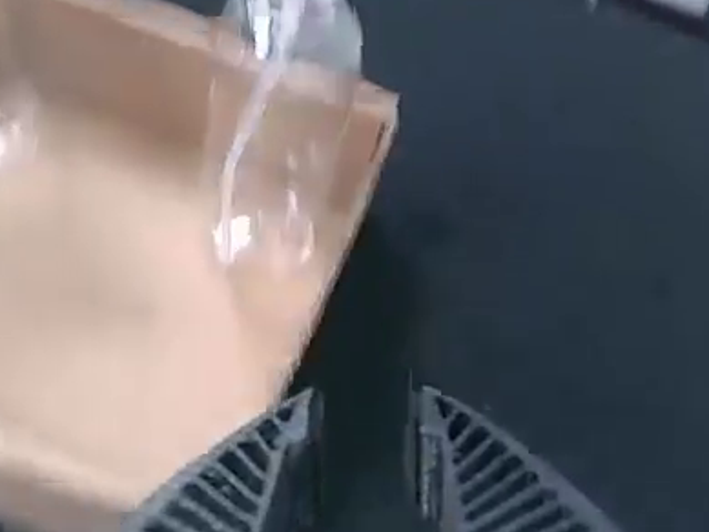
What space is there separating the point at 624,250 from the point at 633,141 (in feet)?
0.188

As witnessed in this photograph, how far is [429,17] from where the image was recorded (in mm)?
350

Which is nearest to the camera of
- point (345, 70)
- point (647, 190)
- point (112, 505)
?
point (112, 505)

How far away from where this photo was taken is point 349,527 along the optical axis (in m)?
0.228

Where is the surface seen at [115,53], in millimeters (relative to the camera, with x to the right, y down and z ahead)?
(-76, -67, 269)

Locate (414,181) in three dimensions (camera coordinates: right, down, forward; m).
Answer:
(0.022, -0.031, 0.300)

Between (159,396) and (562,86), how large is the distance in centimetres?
20.9

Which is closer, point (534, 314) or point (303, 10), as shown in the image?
point (303, 10)

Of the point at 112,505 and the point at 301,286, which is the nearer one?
the point at 112,505

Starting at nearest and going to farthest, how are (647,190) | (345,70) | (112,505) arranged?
(112,505), (345,70), (647,190)

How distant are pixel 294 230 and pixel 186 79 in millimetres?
59

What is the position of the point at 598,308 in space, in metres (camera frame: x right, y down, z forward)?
(0.085, 0.015, 0.282)

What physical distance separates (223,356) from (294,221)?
0.159 ft

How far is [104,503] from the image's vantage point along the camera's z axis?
0.178 metres

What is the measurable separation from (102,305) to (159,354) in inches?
0.92

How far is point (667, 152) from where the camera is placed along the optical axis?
330 millimetres

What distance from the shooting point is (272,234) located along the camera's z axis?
0.265 metres

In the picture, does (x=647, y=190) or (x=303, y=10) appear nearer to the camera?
(x=303, y=10)

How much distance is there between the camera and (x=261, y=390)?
24.2 cm

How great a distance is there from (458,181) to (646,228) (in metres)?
0.073

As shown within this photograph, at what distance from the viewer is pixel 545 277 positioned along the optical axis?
286 millimetres

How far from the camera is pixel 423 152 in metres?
0.309

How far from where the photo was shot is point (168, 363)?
0.795 feet
